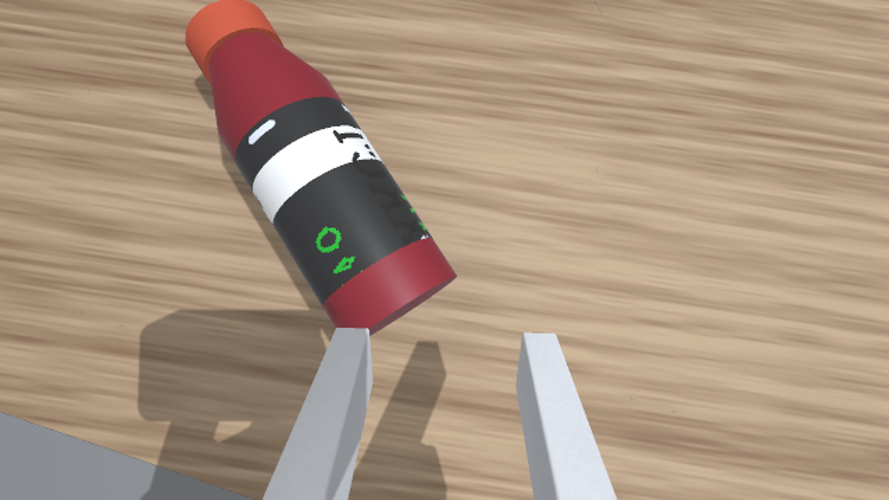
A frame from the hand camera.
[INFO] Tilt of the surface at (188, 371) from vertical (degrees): 90
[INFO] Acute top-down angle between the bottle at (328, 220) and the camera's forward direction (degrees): 38
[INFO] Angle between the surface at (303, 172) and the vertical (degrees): 84
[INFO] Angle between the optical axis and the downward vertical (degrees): 9
